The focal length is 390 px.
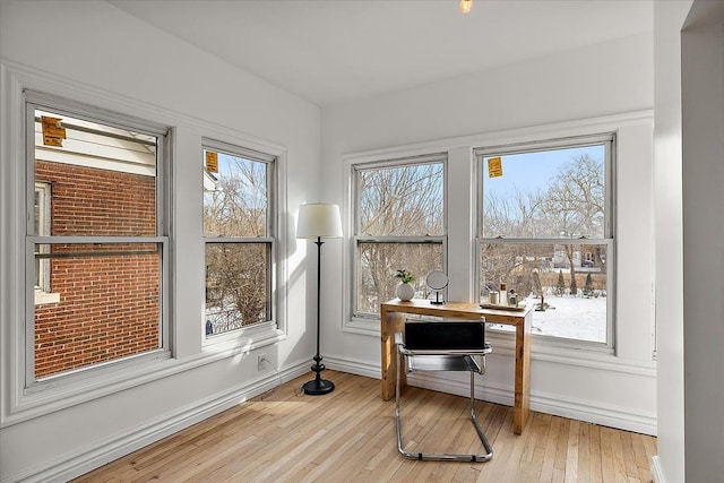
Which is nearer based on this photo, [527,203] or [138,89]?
[138,89]

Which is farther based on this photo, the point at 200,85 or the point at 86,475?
the point at 200,85

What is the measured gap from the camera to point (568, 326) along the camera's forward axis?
297 cm

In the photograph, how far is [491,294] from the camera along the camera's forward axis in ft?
9.84

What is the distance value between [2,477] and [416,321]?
2.22 metres

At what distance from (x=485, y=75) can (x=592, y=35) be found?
77cm

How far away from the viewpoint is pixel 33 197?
6.71 ft

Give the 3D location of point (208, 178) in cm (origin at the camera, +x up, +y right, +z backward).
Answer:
(48, -116, -299)

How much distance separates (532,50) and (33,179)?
322 cm

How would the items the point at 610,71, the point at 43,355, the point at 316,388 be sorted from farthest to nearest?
the point at 316,388, the point at 610,71, the point at 43,355

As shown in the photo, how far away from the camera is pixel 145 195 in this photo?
2.61 m

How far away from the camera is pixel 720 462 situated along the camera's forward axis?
140 centimetres

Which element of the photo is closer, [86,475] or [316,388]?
[86,475]

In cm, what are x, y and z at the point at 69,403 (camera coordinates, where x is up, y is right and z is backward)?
(-87, -156, -211)

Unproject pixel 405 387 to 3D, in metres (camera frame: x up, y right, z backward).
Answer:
(-1.27, 0.38, -3.43)

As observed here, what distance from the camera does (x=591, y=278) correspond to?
2.91 metres

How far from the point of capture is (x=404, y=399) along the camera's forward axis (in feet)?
10.5

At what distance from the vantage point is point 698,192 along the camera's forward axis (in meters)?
1.44

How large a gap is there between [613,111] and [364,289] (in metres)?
2.48

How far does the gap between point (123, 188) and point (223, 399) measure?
65.9 inches

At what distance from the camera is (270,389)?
11.1 ft

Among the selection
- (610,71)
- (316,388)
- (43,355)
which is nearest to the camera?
(43,355)

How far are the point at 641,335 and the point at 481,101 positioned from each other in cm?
207
